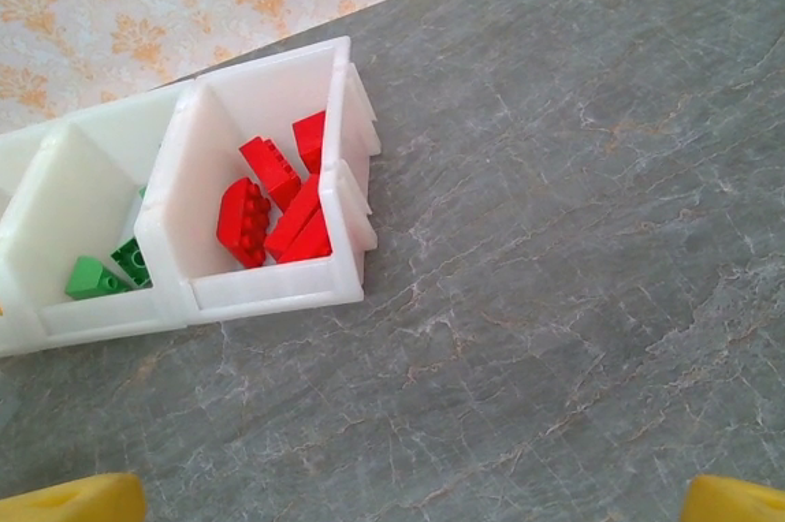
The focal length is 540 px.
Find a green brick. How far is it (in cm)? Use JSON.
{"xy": [93, 280], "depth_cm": 37.3}
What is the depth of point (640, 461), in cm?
25.1
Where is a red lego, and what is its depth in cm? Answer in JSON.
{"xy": [241, 228], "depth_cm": 35.8}
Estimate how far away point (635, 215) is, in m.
0.32
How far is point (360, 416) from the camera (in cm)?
30.4
